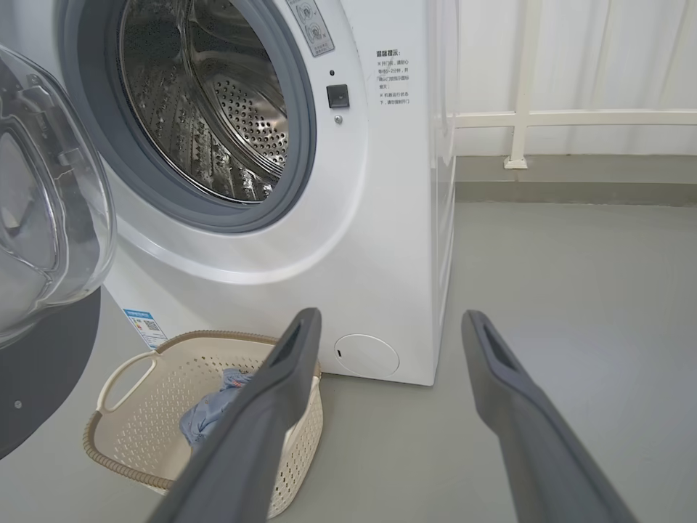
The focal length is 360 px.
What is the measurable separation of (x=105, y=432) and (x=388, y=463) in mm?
382

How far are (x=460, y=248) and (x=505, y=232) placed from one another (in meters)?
0.150

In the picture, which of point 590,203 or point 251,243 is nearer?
point 251,243

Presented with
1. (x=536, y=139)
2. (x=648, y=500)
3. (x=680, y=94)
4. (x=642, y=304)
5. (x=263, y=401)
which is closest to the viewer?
(x=263, y=401)

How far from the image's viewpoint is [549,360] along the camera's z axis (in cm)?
59.8

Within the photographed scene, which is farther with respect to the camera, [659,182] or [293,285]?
[659,182]

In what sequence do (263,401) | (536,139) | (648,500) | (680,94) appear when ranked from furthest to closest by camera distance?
(536,139)
(680,94)
(648,500)
(263,401)

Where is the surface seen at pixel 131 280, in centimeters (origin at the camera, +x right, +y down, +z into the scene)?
(-36.4, 3.2, 63.2)

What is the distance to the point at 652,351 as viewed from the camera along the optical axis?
57.3 centimetres

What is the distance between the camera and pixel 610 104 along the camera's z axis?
976mm

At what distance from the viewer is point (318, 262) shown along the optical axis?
1.572ft

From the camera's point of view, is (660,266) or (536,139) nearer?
(660,266)

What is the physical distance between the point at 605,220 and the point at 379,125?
895 mm

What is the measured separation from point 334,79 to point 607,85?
1.014m

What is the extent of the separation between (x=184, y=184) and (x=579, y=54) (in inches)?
42.24

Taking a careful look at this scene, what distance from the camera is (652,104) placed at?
0.939 metres

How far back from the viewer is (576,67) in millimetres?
956

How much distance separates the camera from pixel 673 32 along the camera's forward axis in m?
0.834

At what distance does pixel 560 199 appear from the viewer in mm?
1036

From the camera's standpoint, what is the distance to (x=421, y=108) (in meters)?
0.332

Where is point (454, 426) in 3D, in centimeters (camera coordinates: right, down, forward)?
(16.0, 25.1, 53.2)

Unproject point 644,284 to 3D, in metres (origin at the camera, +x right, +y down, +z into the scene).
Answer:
(0.633, 0.050, 0.710)

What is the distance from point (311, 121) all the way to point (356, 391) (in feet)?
1.427
